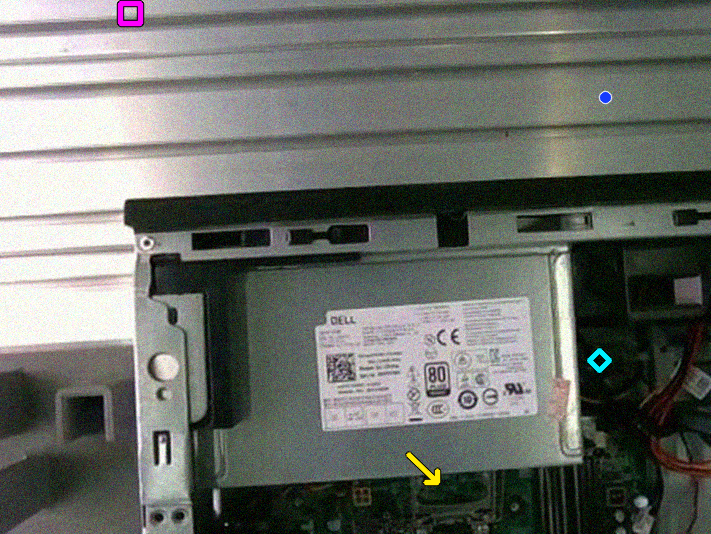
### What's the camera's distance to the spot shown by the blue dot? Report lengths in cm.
39.8 centimeters

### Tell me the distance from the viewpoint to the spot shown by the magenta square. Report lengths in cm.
38.9 centimeters

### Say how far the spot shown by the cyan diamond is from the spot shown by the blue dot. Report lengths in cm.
16.4 centimeters

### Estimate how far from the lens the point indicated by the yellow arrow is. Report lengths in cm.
35.5 centimeters

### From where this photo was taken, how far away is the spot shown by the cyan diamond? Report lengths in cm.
37.1 centimeters

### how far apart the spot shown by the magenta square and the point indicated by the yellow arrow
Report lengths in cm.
33.7 centimeters

